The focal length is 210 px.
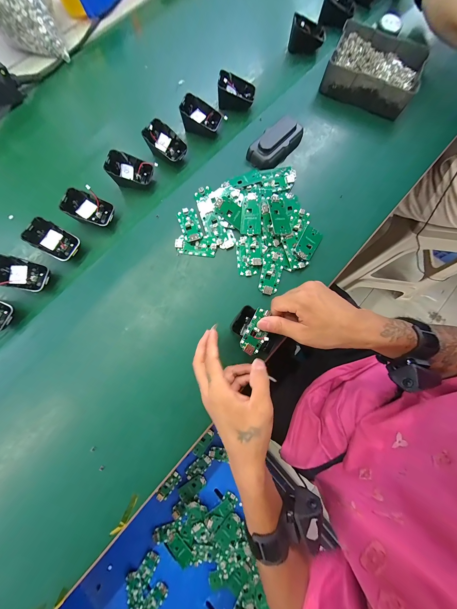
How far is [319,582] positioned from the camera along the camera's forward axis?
0.804 feet

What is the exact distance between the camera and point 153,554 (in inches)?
17.86

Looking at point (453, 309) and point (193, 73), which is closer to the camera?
point (193, 73)

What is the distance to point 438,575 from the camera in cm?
16.0

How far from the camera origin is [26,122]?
1.483 ft

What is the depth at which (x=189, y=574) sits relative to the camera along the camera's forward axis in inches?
17.44

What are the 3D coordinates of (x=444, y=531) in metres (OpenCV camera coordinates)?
(0.175, 0.184, 0.173)

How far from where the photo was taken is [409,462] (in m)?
0.259

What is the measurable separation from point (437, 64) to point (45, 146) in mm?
845

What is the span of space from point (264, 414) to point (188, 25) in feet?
3.229

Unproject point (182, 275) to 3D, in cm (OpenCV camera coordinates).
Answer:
(-7.2, -4.5, 33.4)

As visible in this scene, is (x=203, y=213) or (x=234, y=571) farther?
(x=234, y=571)

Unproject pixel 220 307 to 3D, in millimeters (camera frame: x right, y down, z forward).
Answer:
(-12, 4, 330)

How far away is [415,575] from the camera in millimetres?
175

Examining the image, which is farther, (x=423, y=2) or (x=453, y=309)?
(x=453, y=309)

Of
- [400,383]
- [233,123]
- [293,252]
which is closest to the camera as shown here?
[400,383]

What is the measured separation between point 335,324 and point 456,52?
64.5 cm

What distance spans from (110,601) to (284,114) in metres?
1.008

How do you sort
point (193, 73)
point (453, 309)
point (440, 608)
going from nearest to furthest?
point (440, 608)
point (193, 73)
point (453, 309)

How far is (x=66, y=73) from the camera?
1.522ft

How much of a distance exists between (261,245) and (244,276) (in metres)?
0.059

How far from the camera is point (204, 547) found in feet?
1.487

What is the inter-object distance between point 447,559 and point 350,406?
0.221 meters
